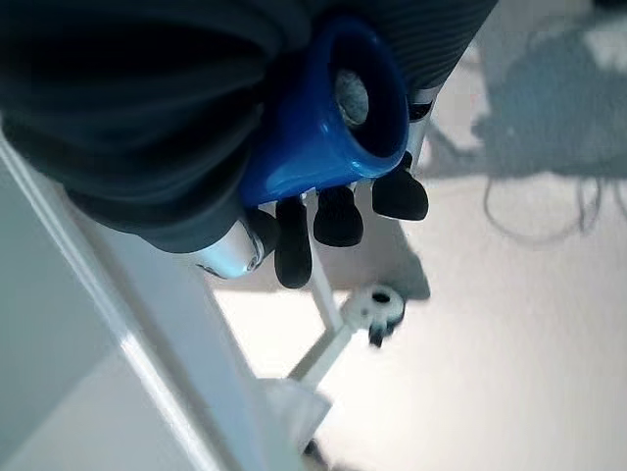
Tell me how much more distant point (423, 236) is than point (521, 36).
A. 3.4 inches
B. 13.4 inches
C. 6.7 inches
C

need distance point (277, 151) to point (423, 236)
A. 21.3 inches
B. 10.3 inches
A

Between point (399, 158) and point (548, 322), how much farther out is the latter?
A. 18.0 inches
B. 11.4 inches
A

